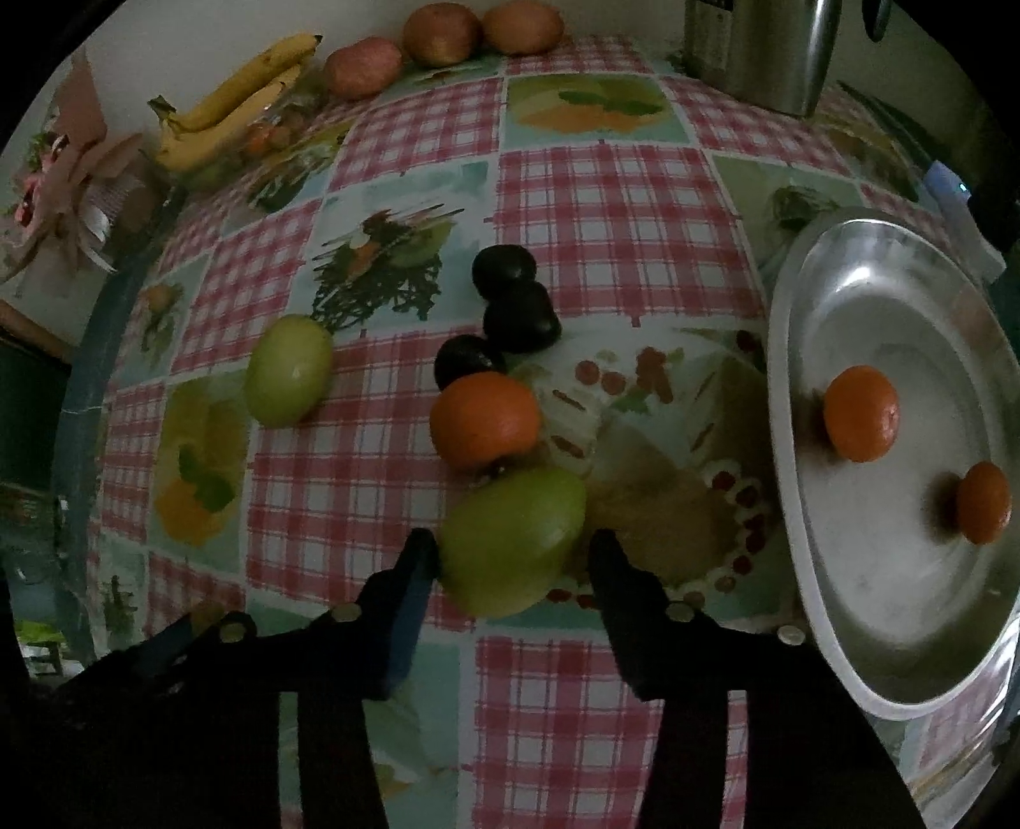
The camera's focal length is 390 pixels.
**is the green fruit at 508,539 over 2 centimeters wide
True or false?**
true

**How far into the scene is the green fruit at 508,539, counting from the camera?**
4.2 inches

